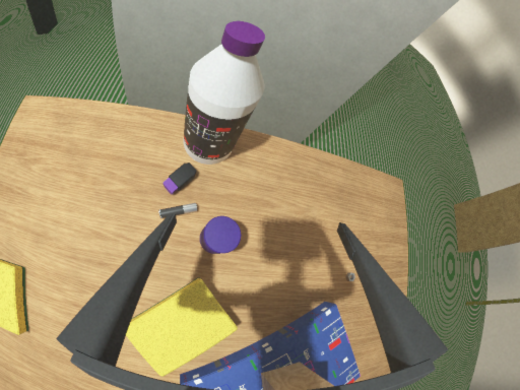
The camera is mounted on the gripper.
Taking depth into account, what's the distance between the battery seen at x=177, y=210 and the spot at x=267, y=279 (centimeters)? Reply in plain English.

Straight-line distance, the battery seen at x=177, y=210 to the spot at x=267, y=279: 13.7 cm.

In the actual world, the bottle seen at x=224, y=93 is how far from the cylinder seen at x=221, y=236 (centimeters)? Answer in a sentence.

The distance separating the bottle seen at x=224, y=93 and the cylinder seen at x=221, y=236 is roughly 12.4 cm.

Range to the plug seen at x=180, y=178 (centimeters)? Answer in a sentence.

The plug seen at x=180, y=178 has a depth from the camera of 24.1 cm.

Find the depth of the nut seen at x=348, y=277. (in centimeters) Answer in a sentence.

The camera is separated from the nut seen at x=348, y=277 by 29.5 cm.

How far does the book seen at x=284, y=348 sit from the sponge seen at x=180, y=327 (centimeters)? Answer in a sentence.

The real-world distance between the sponge seen at x=180, y=327 and the book seen at x=284, y=348 is approximately 12.4 cm.

